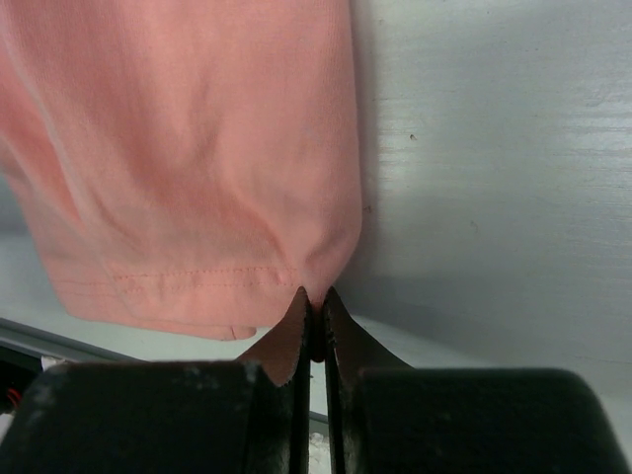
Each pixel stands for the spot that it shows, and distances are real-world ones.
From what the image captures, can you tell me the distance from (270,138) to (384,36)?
0.145ft

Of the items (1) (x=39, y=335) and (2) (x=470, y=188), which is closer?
(2) (x=470, y=188)

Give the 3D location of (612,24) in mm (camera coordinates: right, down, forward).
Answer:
(60, -46, 80)

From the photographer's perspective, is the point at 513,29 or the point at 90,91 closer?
the point at 513,29

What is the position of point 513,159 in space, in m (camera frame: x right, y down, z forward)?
(0.049, -0.022, 0.100)

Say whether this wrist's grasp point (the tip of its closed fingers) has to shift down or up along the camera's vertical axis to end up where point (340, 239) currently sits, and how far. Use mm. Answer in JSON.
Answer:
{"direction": "up", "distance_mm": 19}

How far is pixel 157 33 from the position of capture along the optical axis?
0.399ft

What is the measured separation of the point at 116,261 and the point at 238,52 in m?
0.107

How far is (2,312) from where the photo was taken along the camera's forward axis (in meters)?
0.301

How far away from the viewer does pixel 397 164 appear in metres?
0.113

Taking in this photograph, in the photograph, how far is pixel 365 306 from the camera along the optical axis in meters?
0.143

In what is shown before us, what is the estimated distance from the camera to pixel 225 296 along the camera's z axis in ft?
0.519

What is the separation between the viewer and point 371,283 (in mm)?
137

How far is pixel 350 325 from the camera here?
0.104m

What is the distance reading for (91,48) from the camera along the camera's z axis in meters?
0.131

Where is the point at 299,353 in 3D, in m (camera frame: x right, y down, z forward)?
(-0.005, 0.025, 0.087)

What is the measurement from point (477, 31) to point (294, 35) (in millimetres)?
47

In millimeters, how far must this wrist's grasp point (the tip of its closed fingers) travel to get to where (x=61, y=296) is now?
159

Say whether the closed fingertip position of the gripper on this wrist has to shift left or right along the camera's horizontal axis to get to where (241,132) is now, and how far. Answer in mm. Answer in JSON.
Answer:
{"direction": "left", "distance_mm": 25}

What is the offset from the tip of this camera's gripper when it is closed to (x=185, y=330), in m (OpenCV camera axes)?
(-0.063, 0.023, 0.030)

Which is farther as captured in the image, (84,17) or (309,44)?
(84,17)

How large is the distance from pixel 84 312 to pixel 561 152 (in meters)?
0.231

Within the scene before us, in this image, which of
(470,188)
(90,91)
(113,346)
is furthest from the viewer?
(113,346)

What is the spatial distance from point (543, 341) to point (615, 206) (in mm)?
46

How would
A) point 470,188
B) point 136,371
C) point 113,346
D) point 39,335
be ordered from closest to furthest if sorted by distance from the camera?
point 136,371 < point 470,188 < point 113,346 < point 39,335

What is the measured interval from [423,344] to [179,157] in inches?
4.34

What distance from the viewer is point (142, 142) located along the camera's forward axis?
141 millimetres
